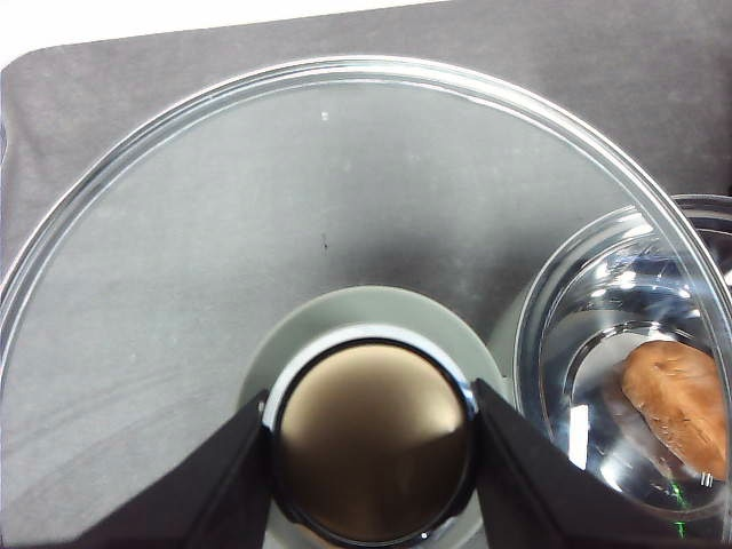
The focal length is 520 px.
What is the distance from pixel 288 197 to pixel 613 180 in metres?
0.37

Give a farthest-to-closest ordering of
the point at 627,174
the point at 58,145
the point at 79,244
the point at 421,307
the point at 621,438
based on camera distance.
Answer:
the point at 58,145 > the point at 79,244 > the point at 621,438 > the point at 627,174 > the point at 421,307

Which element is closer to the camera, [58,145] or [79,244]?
[79,244]

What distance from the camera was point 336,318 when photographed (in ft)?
0.41

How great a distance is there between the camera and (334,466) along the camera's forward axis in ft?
0.34

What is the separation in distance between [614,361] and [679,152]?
246mm

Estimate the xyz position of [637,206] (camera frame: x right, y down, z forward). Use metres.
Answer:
(0.088, -0.023, 0.178)

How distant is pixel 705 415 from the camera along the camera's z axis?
0.31m

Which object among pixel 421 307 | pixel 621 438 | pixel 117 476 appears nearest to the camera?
pixel 421 307

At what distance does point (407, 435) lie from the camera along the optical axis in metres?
0.10

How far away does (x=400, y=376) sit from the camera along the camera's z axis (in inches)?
4.21

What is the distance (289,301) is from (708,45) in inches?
20.24

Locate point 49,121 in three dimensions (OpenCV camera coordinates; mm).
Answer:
(-353, -162, 557)

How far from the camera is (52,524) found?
15.52 inches

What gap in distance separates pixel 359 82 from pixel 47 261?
0.395ft

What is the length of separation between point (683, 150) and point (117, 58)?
1.989 feet

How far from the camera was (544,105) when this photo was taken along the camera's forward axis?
0.579 feet

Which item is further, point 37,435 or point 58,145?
point 58,145

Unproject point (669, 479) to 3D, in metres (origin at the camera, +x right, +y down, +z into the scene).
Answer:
(0.193, 0.138, 0.348)

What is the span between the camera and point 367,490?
0.335ft

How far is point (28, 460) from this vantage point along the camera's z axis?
1.358 ft

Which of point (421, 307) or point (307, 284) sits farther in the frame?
point (307, 284)

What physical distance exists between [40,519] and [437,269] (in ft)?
1.22
